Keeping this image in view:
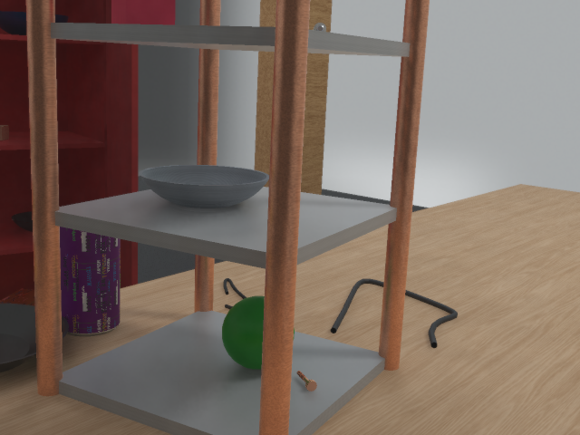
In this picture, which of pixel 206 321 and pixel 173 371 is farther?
pixel 206 321

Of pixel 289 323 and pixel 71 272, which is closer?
pixel 289 323

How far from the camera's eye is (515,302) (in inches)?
36.67

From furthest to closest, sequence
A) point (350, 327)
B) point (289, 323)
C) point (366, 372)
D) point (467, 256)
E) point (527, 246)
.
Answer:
point (527, 246) > point (467, 256) > point (350, 327) > point (366, 372) > point (289, 323)

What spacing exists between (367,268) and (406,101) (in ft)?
1.452

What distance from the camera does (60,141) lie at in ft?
6.265

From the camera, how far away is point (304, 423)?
0.567 m

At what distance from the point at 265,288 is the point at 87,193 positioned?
5.554 ft

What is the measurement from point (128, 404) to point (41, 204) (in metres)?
0.177

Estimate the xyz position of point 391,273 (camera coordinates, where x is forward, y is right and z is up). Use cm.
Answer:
(68.4, 9.7, -5.3)

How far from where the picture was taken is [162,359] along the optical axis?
675 mm

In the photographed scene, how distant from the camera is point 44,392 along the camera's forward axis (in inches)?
24.29

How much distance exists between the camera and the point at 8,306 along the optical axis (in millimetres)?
766

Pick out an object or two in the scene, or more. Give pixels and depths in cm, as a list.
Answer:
- can (90, 282): 73.6 cm

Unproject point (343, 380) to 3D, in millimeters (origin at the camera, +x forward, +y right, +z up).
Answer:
(649, 48, -146)

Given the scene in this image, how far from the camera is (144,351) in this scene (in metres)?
0.692

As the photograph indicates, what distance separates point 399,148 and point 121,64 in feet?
3.778

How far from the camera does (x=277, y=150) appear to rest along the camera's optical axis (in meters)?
0.464
